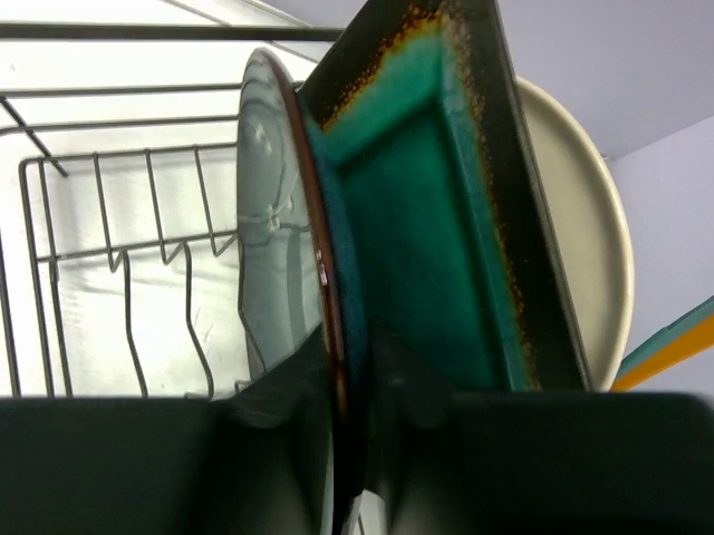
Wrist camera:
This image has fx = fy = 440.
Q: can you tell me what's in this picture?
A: it's a close-up of a metal wire dish rack holding a few plates, including a green one with a dark brown rim and a cream one behind it, with dark blurry gripper fingers at the bottom.
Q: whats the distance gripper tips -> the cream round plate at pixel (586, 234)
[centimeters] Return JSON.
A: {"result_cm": 9.6}
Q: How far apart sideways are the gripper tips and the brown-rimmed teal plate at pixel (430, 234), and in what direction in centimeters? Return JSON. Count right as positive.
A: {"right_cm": 3.0}
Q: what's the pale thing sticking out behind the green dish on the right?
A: it's a cream round plate.
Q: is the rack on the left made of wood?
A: no, it's made of metal wire.
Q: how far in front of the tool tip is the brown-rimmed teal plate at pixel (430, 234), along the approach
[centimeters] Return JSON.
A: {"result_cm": 4.2}
